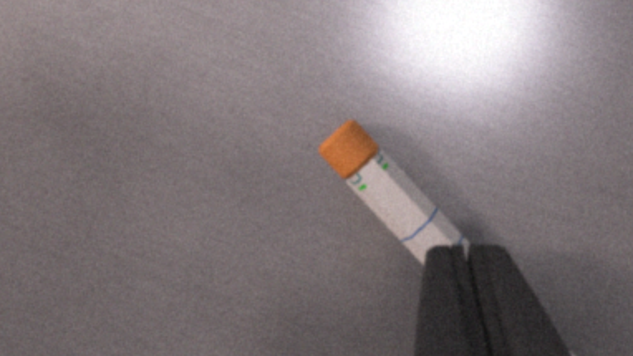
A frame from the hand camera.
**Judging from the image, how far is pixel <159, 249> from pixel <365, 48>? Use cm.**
Around 6.0 centimeters.

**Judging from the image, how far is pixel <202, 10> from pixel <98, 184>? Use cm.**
Around 4.3 centimeters.

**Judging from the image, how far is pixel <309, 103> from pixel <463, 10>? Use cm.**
Around 3.7 centimeters.

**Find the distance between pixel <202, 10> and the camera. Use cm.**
Close to 14.0 centimeters.

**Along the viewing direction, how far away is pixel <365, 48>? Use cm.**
About 13.9 centimeters from the camera.

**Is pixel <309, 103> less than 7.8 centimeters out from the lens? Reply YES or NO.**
NO

